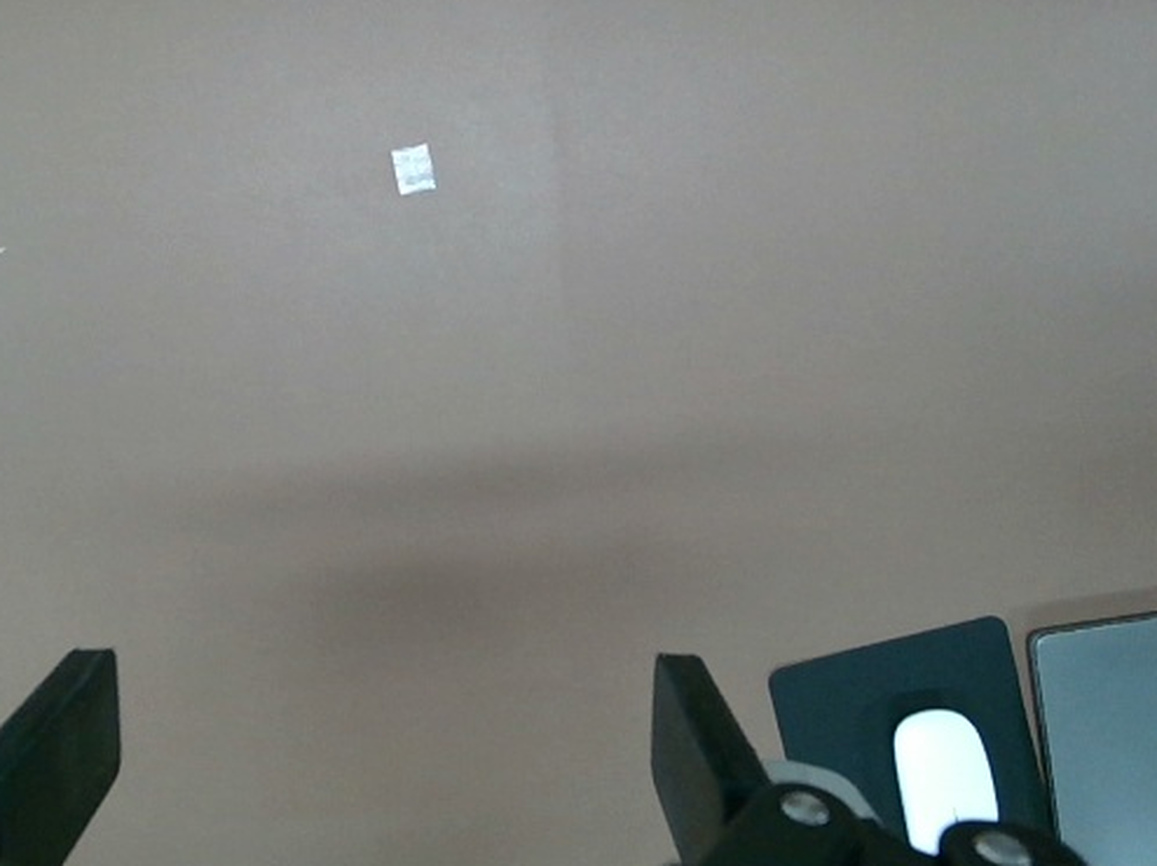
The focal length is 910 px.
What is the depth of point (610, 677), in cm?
61.0
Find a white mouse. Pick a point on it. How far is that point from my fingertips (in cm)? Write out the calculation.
Where the fingertips would meet: at (388, 673), depth ≈ 16.4 cm
White mouse: at (945, 778), depth ≈ 59.0 cm
Ahead = object depth - fingertip depth = 59.0 - 16.4 = 42.6 cm
Right of the fingertips ≈ 33.8 cm
Down from the fingertips ≈ 23.2 cm
Distance = √(ahead² + right² + down²) = √(42.6² + 33.8² + 23.2²) = 59.1 cm
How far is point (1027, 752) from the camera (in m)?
0.603
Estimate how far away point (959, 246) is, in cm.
58.7
